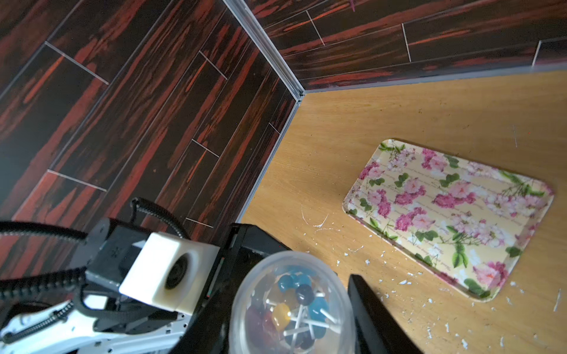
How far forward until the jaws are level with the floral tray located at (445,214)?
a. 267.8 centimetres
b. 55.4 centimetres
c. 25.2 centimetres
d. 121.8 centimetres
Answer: c. 25.2 centimetres
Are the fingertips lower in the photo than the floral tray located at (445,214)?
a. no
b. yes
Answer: b. yes
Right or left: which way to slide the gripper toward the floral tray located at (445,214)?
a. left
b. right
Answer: b. right
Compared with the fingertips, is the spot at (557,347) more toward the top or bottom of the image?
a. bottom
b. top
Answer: a. bottom
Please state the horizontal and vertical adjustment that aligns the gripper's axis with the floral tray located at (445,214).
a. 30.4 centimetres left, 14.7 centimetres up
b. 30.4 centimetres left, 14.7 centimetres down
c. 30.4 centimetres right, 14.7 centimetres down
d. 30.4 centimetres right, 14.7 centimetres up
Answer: c. 30.4 centimetres right, 14.7 centimetres down
